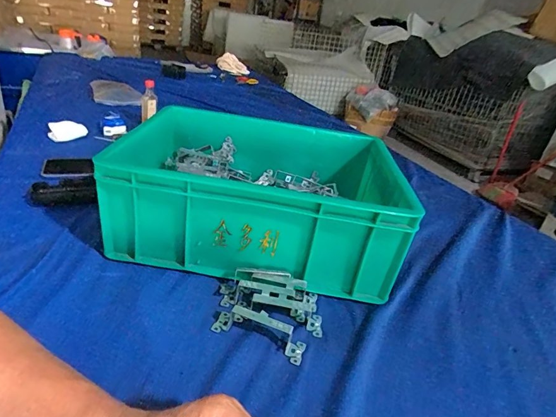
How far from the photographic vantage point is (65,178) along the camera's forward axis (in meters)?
0.630

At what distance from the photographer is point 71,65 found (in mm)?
1435

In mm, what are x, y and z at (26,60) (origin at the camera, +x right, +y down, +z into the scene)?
(-1041, -610, 1471)

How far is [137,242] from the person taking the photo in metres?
0.484

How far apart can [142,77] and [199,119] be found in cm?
103.8

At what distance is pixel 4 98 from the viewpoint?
145.1 centimetres

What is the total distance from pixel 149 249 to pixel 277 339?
207 millimetres

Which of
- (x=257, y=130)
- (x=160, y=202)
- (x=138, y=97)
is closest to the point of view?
(x=160, y=202)

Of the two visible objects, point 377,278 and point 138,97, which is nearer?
point 377,278

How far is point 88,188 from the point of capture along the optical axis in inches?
23.94

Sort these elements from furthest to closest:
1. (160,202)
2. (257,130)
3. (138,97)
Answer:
(138,97) > (257,130) > (160,202)

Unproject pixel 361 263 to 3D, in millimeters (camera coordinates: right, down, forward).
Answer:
(108, 72, 490)

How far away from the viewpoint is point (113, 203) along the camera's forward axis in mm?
456

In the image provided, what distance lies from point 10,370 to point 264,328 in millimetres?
248

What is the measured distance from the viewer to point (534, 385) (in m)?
0.427

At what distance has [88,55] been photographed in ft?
5.059

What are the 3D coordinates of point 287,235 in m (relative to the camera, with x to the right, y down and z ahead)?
(0.011, 0.035, 0.477)

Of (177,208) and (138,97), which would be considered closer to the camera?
(177,208)

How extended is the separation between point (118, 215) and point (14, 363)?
8.55 inches

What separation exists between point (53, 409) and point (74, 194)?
398 mm

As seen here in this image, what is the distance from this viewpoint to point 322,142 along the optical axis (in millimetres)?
688

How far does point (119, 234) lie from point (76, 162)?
31.5 cm
